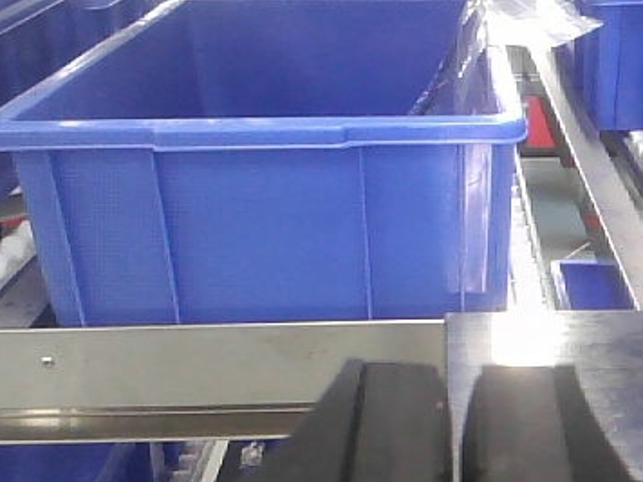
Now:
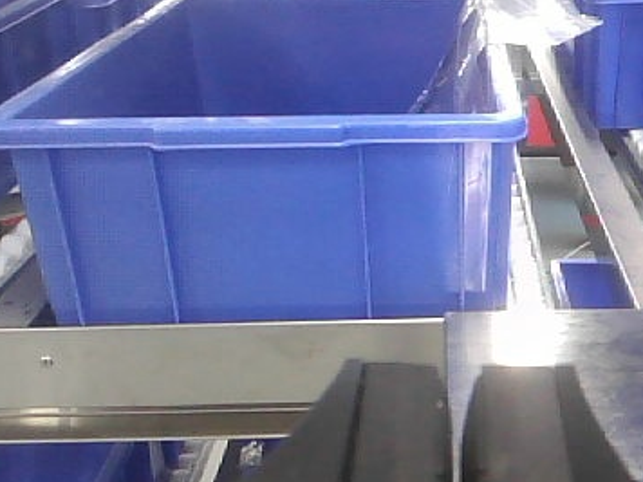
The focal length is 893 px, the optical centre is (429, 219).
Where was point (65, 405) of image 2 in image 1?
[66, 406]
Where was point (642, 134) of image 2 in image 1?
[642, 135]
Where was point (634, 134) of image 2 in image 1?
[635, 135]
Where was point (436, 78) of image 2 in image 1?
[436, 79]
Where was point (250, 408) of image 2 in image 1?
[251, 409]
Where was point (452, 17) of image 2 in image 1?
[452, 18]
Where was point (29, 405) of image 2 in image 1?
[30, 406]
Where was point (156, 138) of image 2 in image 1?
[157, 139]
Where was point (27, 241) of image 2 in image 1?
[29, 242]
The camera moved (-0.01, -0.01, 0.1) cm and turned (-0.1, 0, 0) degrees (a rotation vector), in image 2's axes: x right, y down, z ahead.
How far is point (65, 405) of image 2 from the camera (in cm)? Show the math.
In image 1: (66, 406)
Lens distortion: small
With the camera's turn undone = (66, 406) rotated by (0.1, 0, 0) degrees = (66, 404)
Disparity in x = 66 - 65 = 1 px, too small to triangulate
Depth ≈ 63.8 cm
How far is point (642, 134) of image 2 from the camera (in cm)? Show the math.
In image 1: (642, 135)
Lens distortion: small
With the camera's turn undone = (642, 135) rotated by (0.1, 0, 0) degrees = (642, 133)
Disparity in y = 133 - 134 = -1 px, too small to triangulate
Depth ≈ 102.2 cm
